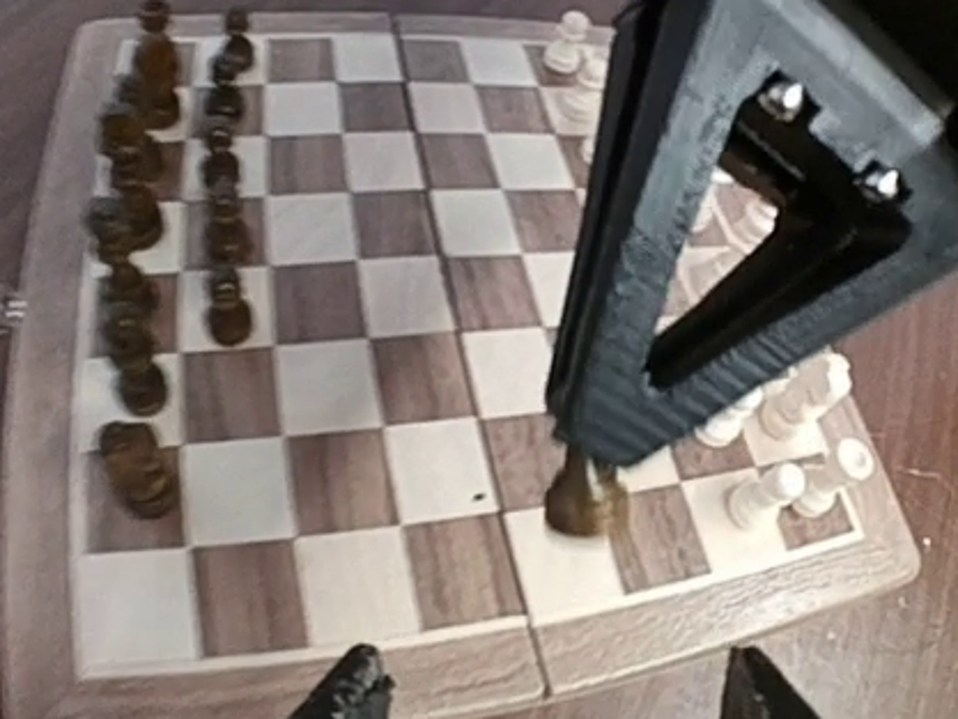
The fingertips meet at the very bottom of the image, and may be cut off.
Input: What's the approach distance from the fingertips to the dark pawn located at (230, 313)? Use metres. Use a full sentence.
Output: Along the gripper's pointing direction, the dark pawn located at (230, 313) lies ahead of the fingertips by 0.127 metres.
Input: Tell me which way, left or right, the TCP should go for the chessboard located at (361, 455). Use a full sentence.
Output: From the hand's current position, the chessboard located at (361, 455) is to the left.
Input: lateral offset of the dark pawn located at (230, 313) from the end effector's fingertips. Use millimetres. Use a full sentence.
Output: The lateral offset of the dark pawn located at (230, 313) from the gripper fingertips is 95 millimetres to the left.
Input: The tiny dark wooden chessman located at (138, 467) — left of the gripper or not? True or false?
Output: true
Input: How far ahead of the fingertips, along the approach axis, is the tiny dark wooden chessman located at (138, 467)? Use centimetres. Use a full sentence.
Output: Along where the gripper points, the separation between its tips and the tiny dark wooden chessman located at (138, 467) is 6.9 centimetres.
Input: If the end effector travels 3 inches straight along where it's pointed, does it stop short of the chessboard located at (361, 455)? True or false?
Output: true
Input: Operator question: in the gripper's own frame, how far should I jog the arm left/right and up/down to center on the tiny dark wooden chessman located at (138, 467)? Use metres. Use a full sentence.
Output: To line the gripper up with the tiny dark wooden chessman located at (138, 467) in its own frame, it should move 0.101 metres to the left and 0.022 metres down.
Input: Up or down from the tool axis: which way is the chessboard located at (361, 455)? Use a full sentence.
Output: To aim directly at the chessboard located at (361, 455), the end effector must shift, in its own frame, down.
